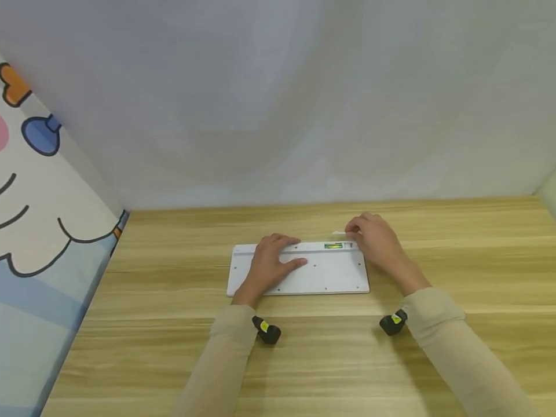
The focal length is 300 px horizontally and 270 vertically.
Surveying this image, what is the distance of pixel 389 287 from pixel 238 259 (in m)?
0.31

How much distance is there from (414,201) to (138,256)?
637 mm

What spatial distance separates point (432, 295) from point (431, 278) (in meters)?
0.17

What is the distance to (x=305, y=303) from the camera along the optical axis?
569mm

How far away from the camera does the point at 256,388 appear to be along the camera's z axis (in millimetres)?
489

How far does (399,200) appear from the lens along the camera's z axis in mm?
674

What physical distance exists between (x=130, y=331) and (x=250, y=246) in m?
0.29

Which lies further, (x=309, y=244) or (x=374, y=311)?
(x=309, y=244)

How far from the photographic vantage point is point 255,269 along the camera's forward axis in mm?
564

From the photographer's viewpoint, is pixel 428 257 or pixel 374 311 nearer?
pixel 374 311

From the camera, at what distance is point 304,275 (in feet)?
1.96

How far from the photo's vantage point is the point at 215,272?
0.64m

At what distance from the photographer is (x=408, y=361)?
1.594ft

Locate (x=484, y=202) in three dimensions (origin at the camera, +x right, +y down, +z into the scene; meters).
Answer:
(0.472, -0.016, 0.653)

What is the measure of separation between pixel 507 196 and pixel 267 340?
0.63 metres

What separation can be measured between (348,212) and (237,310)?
352mm

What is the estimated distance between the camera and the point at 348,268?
1.964ft

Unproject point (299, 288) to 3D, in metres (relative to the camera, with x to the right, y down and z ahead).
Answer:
(0.043, 0.176, 0.586)

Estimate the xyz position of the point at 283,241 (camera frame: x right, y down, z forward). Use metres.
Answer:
(0.012, 0.075, 0.602)

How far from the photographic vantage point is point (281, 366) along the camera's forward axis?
1.647ft
